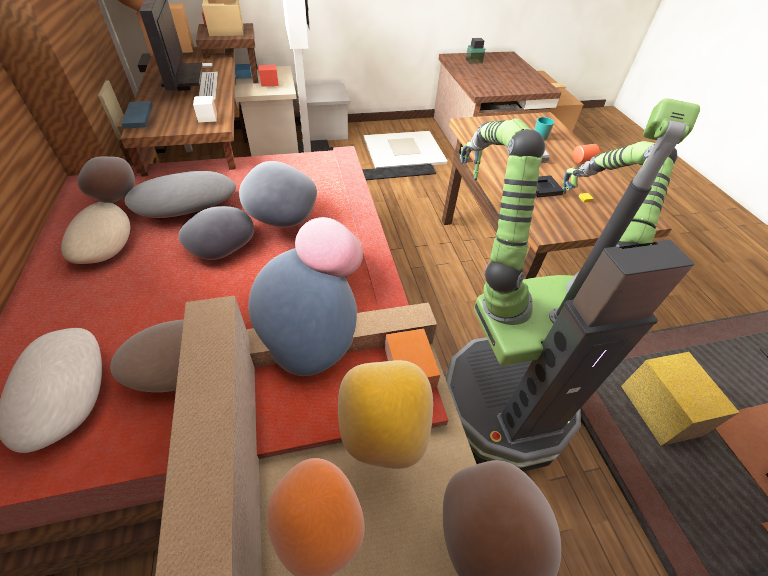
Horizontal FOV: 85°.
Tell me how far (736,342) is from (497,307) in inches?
79.75

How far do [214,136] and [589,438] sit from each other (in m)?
2.57

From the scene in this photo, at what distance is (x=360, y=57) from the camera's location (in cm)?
372.5

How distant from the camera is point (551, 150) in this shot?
7.880 ft

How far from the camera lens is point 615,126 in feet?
14.30

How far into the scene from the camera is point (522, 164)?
121.4cm

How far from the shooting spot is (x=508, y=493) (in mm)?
1000

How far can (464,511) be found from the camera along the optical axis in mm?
1024

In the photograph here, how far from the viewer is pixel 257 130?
3.33 m

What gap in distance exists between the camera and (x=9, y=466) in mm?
1363

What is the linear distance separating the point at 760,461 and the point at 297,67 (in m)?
3.65

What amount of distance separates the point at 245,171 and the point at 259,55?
1.60 m

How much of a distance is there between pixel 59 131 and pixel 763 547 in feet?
12.83

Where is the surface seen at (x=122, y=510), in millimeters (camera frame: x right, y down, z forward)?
(-948, 806, 1506)

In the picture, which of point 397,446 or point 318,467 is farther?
point 397,446

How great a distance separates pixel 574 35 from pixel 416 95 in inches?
63.54

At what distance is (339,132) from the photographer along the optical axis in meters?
3.84

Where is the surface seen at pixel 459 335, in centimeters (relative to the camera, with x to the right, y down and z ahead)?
(44.5, 28.0, 245.0)

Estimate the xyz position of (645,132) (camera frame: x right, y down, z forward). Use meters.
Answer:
(0.652, -0.388, 1.036)

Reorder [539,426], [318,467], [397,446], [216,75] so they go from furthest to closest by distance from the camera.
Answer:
[216,75], [539,426], [397,446], [318,467]

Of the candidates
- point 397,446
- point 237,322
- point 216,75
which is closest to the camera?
point 397,446

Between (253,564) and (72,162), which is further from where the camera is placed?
(72,162)

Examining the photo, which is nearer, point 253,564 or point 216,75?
point 253,564
